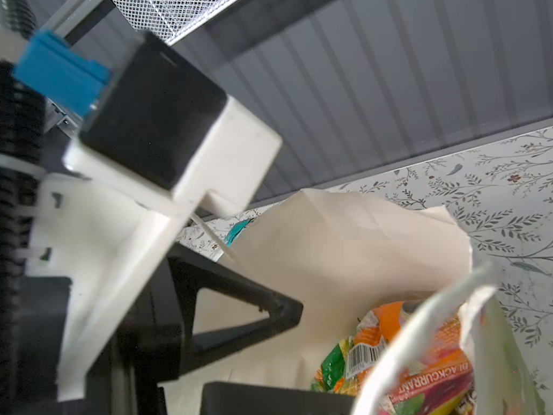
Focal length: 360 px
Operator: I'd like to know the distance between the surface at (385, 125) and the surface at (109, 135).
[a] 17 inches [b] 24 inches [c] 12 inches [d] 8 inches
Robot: [b] 24 inches
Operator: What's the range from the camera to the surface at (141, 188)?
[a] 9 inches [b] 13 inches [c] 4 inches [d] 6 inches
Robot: [c] 4 inches
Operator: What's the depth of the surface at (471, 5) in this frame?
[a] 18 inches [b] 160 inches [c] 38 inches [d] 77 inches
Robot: [a] 18 inches
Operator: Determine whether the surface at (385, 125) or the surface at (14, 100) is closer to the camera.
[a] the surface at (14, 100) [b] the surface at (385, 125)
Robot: [a] the surface at (14, 100)
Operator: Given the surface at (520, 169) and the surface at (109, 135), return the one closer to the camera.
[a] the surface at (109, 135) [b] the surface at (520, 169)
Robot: [a] the surface at (109, 135)
